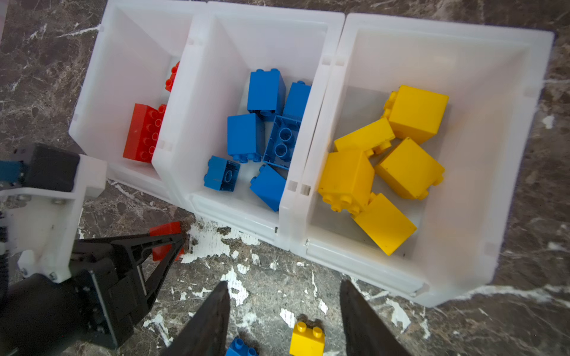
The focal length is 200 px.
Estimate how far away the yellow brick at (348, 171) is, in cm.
16.2
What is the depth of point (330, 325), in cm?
20.3
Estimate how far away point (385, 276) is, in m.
0.16
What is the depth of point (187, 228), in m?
0.25
